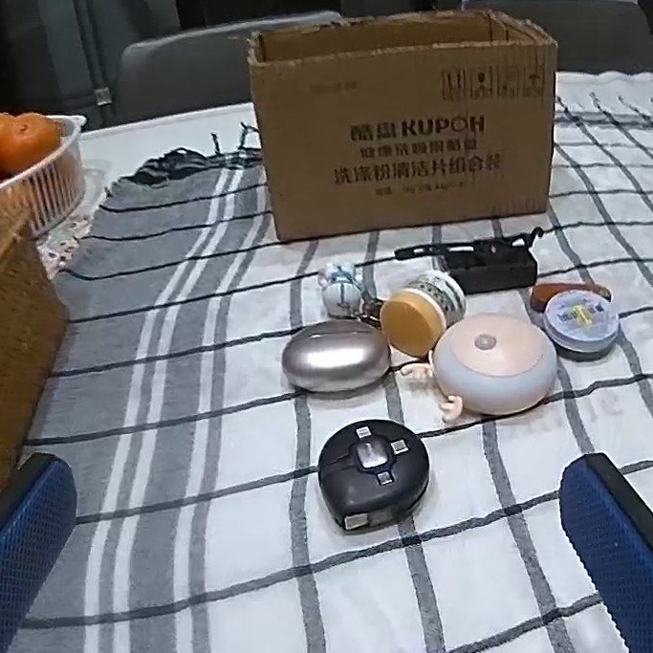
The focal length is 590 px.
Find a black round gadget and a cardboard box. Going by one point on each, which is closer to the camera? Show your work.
Black round gadget: pixel (374, 467), depth ≈ 26.2 cm
Cardboard box: pixel (417, 118), depth ≈ 41.4 cm
Comparison: 26.2 < 41.4
Answer: black round gadget
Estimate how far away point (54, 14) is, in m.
1.517
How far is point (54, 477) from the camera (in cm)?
9.9
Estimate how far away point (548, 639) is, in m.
0.202
